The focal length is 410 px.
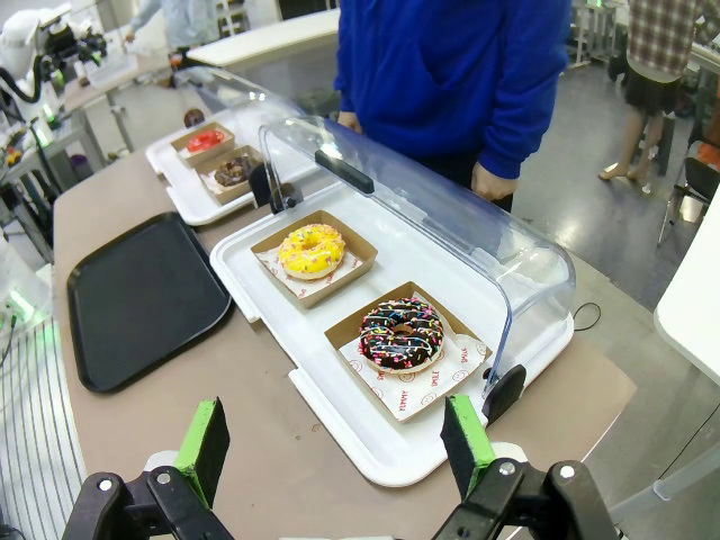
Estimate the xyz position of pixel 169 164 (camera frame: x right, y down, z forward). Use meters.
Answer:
(-0.455, -0.271, 0.870)

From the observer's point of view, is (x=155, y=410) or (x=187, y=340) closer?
(x=155, y=410)

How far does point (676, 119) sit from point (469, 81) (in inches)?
132.75

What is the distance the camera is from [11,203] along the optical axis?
4.580ft

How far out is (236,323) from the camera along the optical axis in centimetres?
52.7

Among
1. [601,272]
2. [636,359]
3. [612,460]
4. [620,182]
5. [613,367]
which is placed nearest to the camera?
[613,367]

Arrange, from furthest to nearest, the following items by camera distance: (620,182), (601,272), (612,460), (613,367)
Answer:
(620,182)
(601,272)
(612,460)
(613,367)

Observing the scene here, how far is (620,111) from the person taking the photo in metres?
2.663

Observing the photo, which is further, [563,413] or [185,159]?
[185,159]

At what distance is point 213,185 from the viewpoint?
74.9 centimetres

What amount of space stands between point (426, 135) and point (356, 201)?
18.9cm

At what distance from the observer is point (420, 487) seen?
0.358m

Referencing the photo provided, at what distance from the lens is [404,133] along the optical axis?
28.85 inches

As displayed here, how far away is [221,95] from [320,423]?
0.562 meters

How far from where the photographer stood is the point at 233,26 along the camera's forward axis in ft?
10.869

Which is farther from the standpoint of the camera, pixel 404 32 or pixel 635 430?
pixel 635 430

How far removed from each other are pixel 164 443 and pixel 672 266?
2.054 metres

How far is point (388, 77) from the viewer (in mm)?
662

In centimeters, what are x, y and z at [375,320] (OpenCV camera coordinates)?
(1.7, 4.6, 45.4)

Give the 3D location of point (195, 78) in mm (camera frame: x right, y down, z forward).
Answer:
(-346, -420, 732)

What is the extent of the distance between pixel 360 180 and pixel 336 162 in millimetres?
45

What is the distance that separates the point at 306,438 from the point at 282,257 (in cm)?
25.7

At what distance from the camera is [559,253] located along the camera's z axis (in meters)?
0.343
